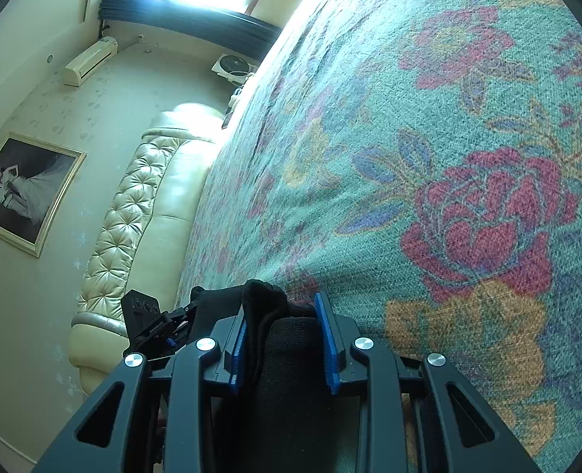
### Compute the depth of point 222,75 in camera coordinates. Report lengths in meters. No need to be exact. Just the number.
2.00

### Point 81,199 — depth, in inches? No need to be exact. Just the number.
48

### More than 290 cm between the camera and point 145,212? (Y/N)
N

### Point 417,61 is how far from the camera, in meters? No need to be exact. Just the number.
0.10

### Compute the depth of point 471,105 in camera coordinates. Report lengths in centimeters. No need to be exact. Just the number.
7

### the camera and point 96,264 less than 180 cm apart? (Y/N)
Y

